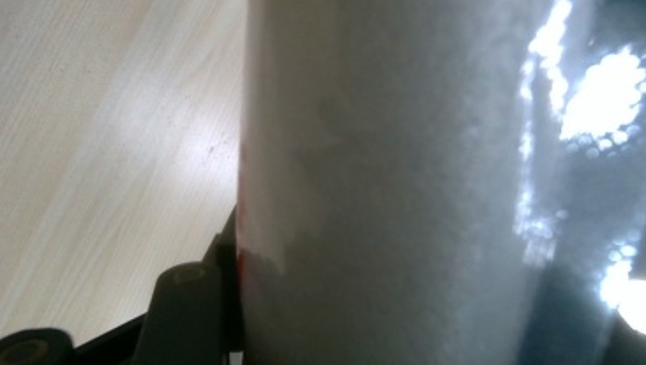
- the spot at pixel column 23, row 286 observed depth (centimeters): 19.0
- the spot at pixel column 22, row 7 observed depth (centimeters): 14.0
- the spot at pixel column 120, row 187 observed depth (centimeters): 23.2
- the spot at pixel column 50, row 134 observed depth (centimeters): 17.2
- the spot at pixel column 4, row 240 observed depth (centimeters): 17.0
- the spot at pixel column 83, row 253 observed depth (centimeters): 22.3
